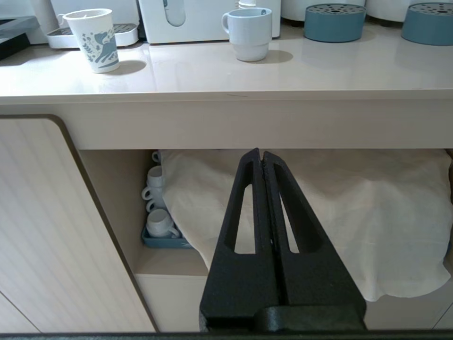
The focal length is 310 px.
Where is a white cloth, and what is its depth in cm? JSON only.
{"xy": [376, 190], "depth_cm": 69.0}
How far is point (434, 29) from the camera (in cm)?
55.6
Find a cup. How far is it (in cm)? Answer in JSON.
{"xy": [247, 21], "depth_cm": 49.5}
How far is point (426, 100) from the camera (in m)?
0.440
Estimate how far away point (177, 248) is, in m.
0.824
